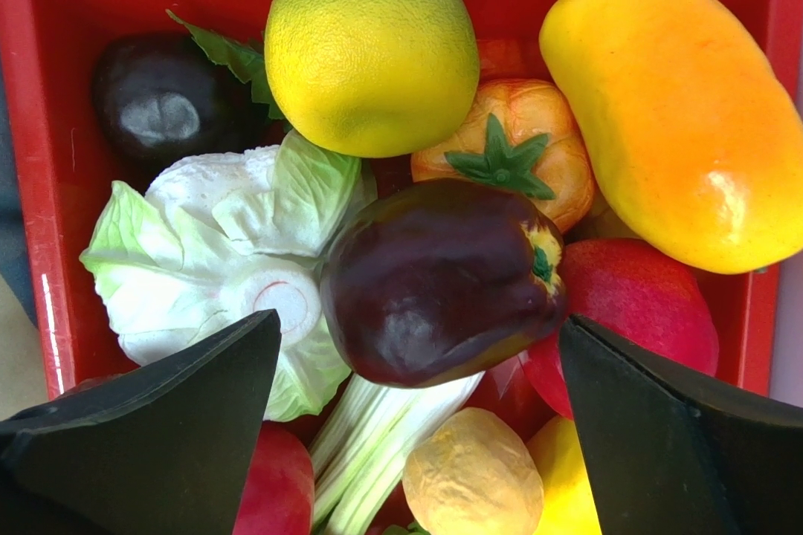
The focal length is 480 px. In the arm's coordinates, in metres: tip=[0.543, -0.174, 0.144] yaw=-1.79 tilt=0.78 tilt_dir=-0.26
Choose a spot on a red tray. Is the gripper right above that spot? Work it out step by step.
Red tray: pixel (55, 32)
Going straight down, the gripper lands at: (415, 320)
Offset right in the picture: about -0.132 m
Offset up in the picture: about 0.101 m
Picture right, in the arm's axes = (cos(yaw), sin(yaw)) = (cos(-1.79), sin(-1.79)) = (-0.217, -0.976)
Picture up, in the arm's axes = (-sin(yaw), cos(yaw)) = (0.976, -0.217)
Move = offset right * picture right + offset up * picture up = -0.132 * (-0.217, -0.976) + 0.101 * (0.976, -0.217) = (0.127, 0.107) m
Goal = tip + move = (0.543, -0.174) + (0.127, 0.107) = (0.670, -0.067) m
Distance to move = sqrt(0.127^2 + 0.107^2) = 0.166 m
Lined up (within 0.02 m)? 0.166 >= 0.02, so no
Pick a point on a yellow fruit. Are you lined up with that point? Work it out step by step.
Yellow fruit: pixel (372, 60)
Going straight down, the gripper lands at: (415, 320)
Offset right in the picture: about -0.012 m
Offset up in the picture: about 0.077 m
Picture right, in the arm's axes = (cos(yaw), sin(yaw)) = (cos(-1.79), sin(-1.79)) = (-0.217, -0.976)
Picture up, in the arm's axes = (-sin(yaw), cos(yaw)) = (0.976, -0.217)
Move = offset right * picture right + offset up * picture up = -0.012 * (-0.217, -0.976) + 0.077 * (0.976, -0.217) = (0.078, -0.005) m
Goal = tip + move = (0.543, -0.174) + (0.078, -0.005) = (0.621, -0.179) m
Distance to move = sqrt(0.078^2 + (-0.005)^2) = 0.078 m
Lined up (within 0.02 m)? 0.078 >= 0.02, so no
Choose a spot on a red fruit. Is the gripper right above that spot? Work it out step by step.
Red fruit: pixel (633, 290)
Going straight down, the gripper lands at: (415, 320)
Offset right in the picture: about 0.077 m
Offset up in the picture: about 0.006 m
Picture right, in the arm's axes = (cos(yaw), sin(yaw)) = (cos(-1.79), sin(-1.79)) = (-0.217, -0.976)
Picture up, in the arm's axes = (-sin(yaw), cos(yaw)) = (0.976, -0.217)
Move = offset right * picture right + offset up * picture up = 0.077 * (-0.217, -0.976) + 0.006 * (0.976, -0.217) = (-0.011, -0.076) m
Goal = tip + move = (0.543, -0.174) + (-0.011, -0.076) = (0.532, -0.250) m
Distance to move = sqrt((-0.011)^2 + (-0.076)^2) = 0.077 m
Lined up (within 0.02 m)? 0.077 >= 0.02, so no
